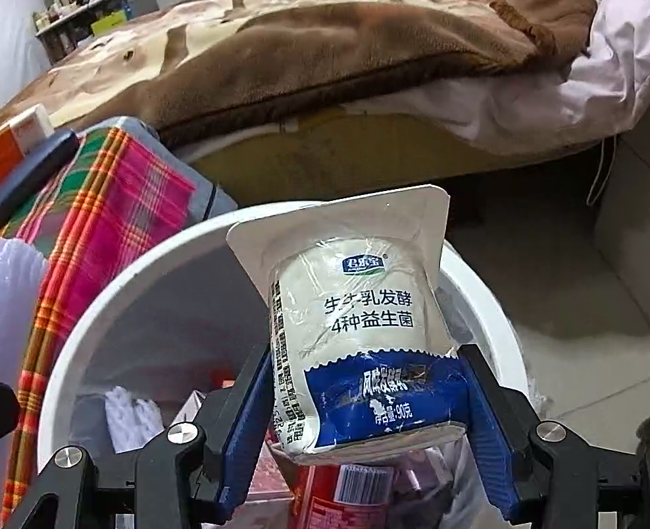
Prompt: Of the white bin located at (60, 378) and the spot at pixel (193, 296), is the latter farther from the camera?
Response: yes

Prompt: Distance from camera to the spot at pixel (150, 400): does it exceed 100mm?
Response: yes

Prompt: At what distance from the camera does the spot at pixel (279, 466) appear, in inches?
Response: around 7.7in

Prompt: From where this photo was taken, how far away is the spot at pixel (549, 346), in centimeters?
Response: around 65.9cm

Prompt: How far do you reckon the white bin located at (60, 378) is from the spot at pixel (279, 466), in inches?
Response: around 5.2in

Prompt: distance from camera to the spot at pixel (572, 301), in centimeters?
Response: around 70.1cm

